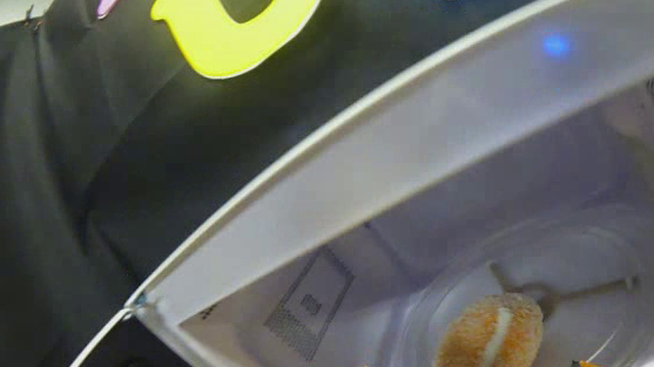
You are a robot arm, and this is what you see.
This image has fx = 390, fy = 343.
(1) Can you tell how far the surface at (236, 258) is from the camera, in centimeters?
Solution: 13.9
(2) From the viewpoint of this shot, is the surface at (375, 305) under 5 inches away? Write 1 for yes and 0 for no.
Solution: 0
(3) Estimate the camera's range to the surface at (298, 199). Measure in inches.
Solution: 4.6
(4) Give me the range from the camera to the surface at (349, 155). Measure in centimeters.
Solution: 10.4
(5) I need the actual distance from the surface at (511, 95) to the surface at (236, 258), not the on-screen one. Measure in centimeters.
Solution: 11.3
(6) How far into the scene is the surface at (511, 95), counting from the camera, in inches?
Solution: 3.2
